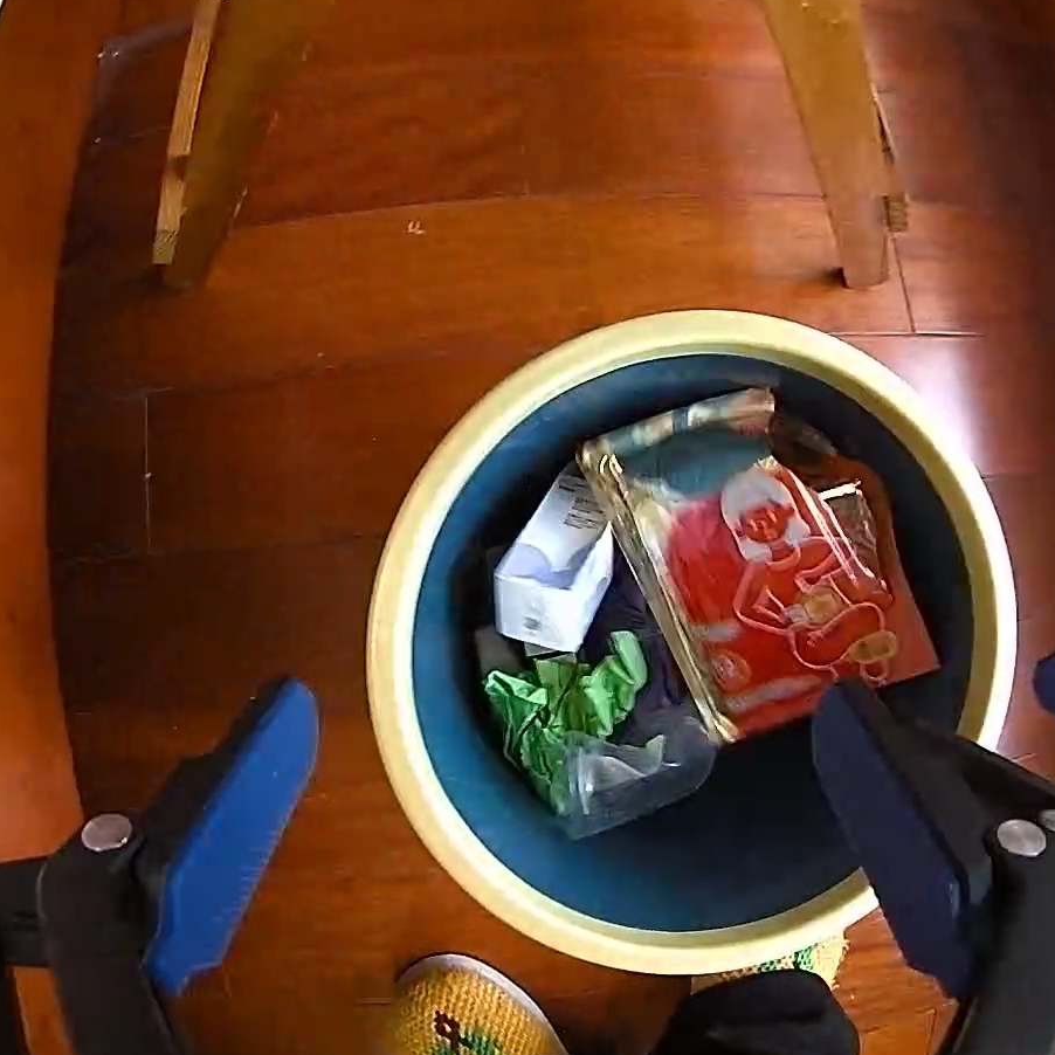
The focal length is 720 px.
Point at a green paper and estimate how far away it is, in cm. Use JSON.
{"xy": [569, 695], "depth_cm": 31.8}
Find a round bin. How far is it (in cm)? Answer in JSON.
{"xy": [737, 874], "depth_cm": 26.8}
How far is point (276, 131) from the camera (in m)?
0.48
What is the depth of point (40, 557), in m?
0.30
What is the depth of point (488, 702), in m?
0.33
